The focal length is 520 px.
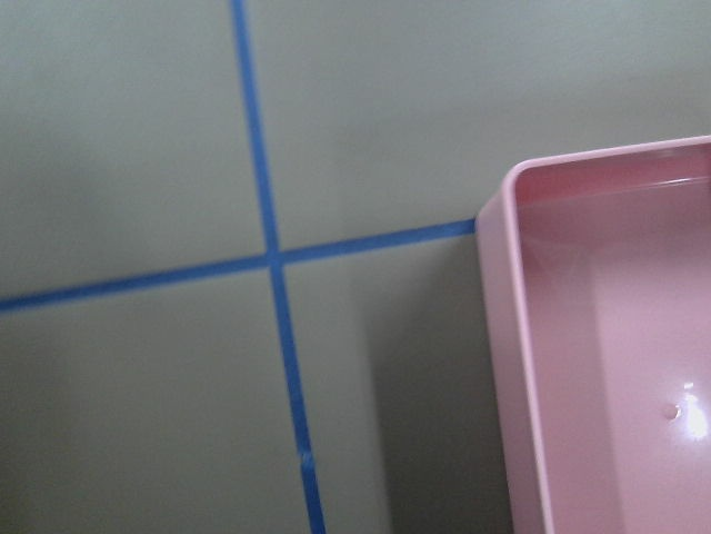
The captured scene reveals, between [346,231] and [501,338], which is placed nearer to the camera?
[501,338]

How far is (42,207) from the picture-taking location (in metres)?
0.353

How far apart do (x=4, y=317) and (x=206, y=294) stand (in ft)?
0.457

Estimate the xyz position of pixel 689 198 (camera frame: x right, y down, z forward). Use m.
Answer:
(0.225, -0.048, 0.348)

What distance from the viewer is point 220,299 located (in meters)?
0.353

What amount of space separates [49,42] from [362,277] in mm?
269

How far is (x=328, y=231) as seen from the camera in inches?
13.88

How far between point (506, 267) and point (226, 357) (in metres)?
0.197

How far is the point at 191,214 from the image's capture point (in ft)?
1.157

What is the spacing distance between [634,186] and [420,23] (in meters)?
0.181

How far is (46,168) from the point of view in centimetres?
35.3

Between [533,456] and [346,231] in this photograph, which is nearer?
[533,456]

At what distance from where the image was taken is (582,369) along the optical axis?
34.5 centimetres

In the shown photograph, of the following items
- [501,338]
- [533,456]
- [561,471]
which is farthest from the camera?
[561,471]

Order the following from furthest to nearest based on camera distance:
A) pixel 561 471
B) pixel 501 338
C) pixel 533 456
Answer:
pixel 561 471 → pixel 501 338 → pixel 533 456

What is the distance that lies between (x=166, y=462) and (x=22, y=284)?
156 mm

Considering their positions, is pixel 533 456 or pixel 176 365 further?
pixel 176 365

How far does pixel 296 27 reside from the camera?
13.90 inches

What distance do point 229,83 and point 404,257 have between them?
168 mm

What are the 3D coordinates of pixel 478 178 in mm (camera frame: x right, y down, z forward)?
(83, -62, 352)

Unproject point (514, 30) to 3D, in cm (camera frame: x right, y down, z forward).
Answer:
(10.8, -16.3, 35.2)

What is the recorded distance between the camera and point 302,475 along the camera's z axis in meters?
0.352

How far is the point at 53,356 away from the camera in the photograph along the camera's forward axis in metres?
0.353
